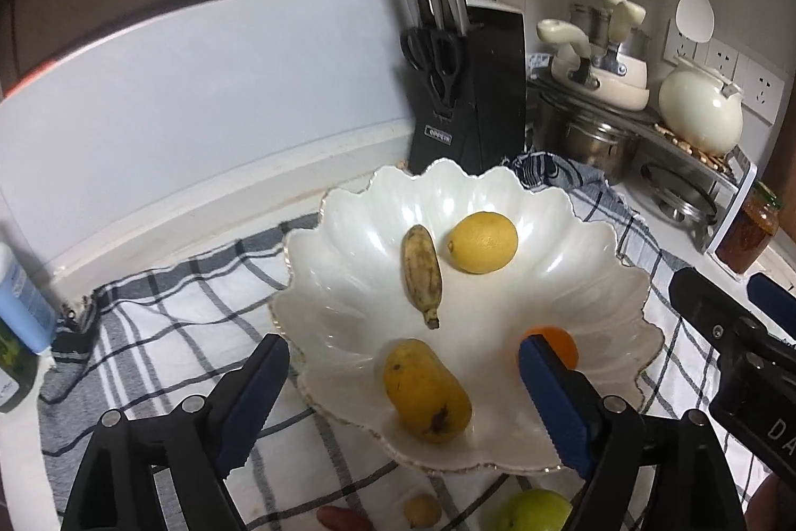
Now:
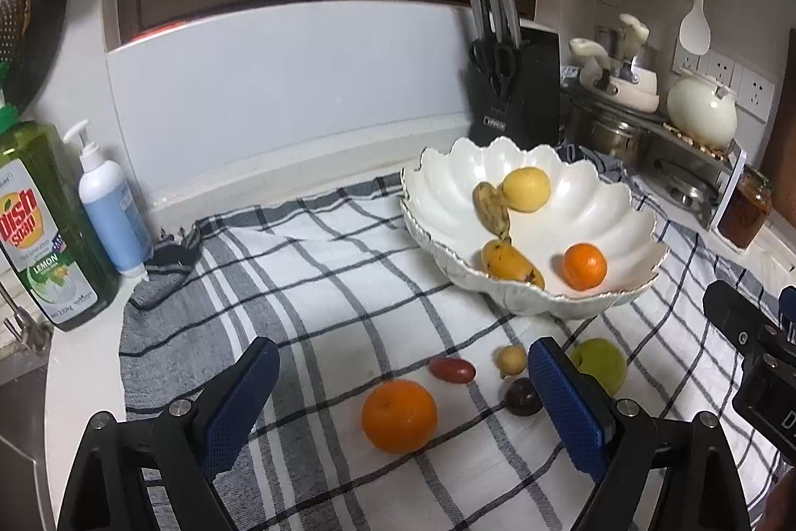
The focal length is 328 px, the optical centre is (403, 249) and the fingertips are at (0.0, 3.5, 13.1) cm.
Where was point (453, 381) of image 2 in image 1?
out of view
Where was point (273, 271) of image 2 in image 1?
[159, 365]
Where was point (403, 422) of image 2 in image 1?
out of view
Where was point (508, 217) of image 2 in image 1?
[438, 288]
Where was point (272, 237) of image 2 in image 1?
[159, 318]
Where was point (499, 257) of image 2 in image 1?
[397, 385]
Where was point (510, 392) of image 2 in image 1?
out of view
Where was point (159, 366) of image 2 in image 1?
[73, 471]
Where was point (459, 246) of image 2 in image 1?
[368, 334]
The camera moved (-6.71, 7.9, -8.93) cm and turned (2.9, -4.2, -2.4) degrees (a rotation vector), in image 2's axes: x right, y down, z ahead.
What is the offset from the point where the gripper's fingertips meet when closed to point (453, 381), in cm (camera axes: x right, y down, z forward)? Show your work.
Match in image 1: out of view, so can't triangulate
Depth by eye ~ 21.9 cm
Right of the camera ~ 3.6 cm
Down from the camera ~ 9.4 cm
Offset = (right, down, depth) - fingertips = (3.6, 9.4, 21.9) - (0.0, 3.5, 13.1) = (3.6, 5.9, 8.8) cm
Between the fingers? no
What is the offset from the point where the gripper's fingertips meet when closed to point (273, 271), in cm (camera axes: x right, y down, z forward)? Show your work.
Match in image 1: (159, 365)
Lens distortion: too large to triangulate
Depth by eye ~ 30.9 cm
Right of the camera ~ -13.0 cm
Down from the camera ~ 2.2 cm
Offset = (right, down, depth) - fingertips = (-13.0, 2.2, 30.9) - (0.0, 3.5, 13.1) = (-13.0, -1.3, 17.8) cm
Between the fingers? no
